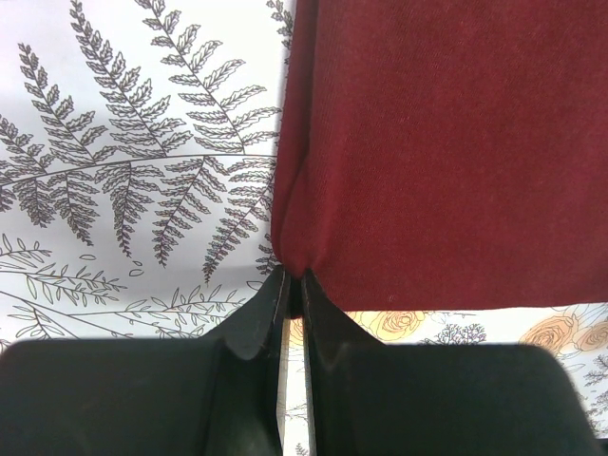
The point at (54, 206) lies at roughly 12cm from the camera.
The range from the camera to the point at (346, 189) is 14cm.
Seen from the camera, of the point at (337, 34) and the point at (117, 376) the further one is the point at (337, 34).
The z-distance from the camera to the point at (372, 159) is 13cm.
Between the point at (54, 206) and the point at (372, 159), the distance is 11cm.
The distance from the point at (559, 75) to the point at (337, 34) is 8cm.
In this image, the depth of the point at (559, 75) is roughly 13cm.
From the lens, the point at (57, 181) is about 11cm away.
